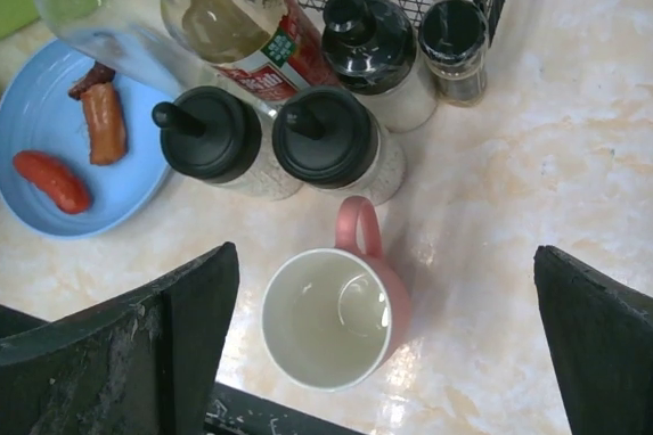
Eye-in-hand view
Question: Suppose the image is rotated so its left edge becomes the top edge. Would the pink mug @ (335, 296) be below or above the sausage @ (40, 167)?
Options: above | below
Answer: below

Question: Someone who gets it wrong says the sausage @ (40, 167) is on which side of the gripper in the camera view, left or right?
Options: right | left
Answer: right

